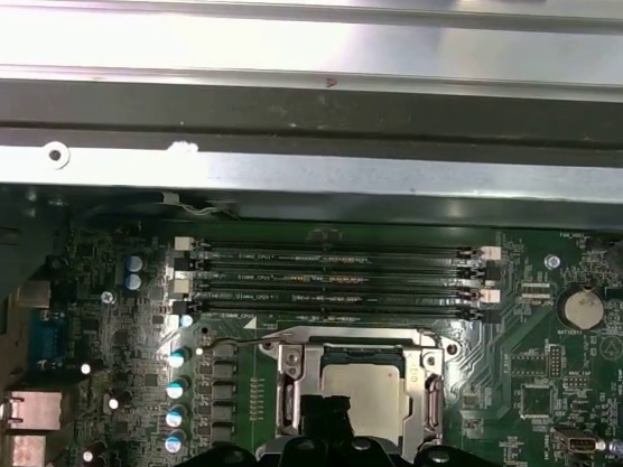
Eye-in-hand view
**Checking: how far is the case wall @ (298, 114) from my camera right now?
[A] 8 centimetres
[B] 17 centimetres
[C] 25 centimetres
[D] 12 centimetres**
A

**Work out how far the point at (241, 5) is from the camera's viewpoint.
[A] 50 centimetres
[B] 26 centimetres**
B

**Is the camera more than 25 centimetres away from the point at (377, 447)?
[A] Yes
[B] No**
B

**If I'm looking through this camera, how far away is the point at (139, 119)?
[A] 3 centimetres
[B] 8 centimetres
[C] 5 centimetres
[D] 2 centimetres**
B

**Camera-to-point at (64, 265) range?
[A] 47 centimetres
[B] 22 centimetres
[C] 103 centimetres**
B

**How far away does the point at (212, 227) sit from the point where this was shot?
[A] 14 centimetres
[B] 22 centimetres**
B

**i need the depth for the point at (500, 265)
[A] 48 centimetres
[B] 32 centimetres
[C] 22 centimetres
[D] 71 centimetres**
C

